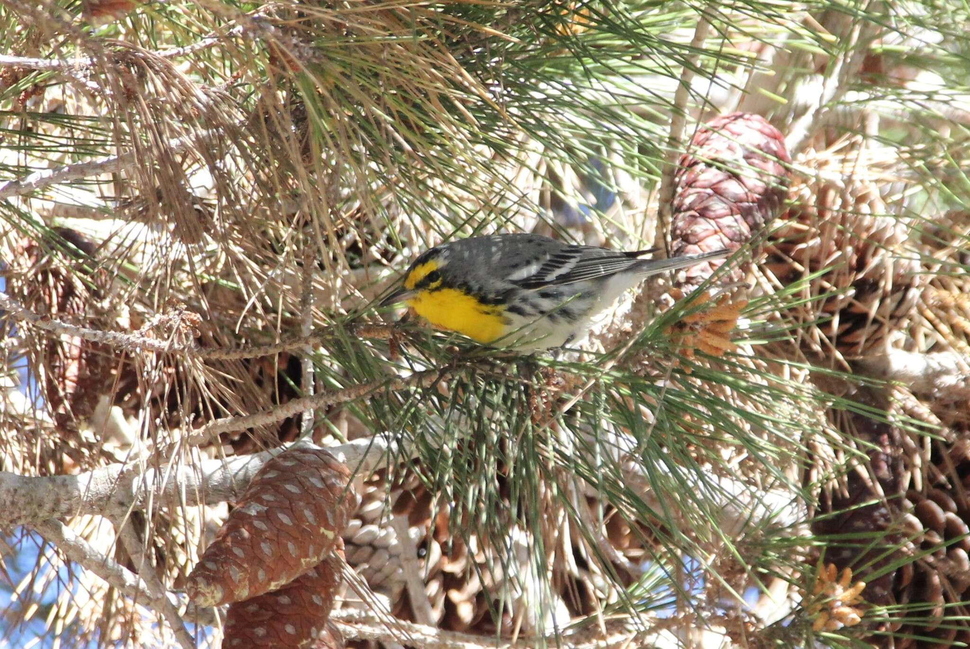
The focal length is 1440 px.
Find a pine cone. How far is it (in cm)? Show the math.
Pixel: (866, 514)
Edge pixels: (868, 392), (874, 628)
Apparent size = sqrt((874 - 868)**2 + (628 - 392)**2) = 236 px
Real size ~ 8.4 cm
Distance from the camera = focal length * real size / apparent size = 1440 * 8.4 / 236 = 51.3 cm
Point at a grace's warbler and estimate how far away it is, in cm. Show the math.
Pixel: (524, 286)
Edge pixels: (381, 304), (728, 251)
Apparent size = sqrt((728 - 381)**2 + (304 - 251)**2) = 351 px
Real size ~ 12.5 cm
Distance from the camera = focal length * real size / apparent size = 1440 * 12.5 / 351 = 51.3 cm
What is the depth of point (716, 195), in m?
0.498
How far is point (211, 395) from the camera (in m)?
0.405
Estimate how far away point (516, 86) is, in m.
0.428
